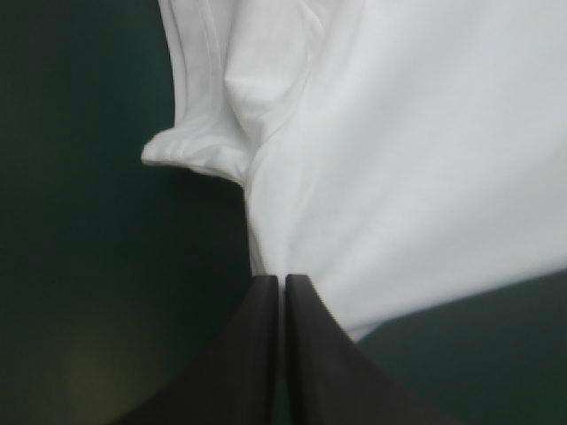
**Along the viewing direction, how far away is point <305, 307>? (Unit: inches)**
About 4in.

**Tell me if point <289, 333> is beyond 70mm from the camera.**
yes

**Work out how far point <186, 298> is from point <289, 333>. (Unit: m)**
0.15m

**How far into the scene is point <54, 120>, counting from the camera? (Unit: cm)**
Estimated at 25cm.

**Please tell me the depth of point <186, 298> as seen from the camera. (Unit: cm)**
It's about 23cm away.

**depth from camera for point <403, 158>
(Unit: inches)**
About 8in.

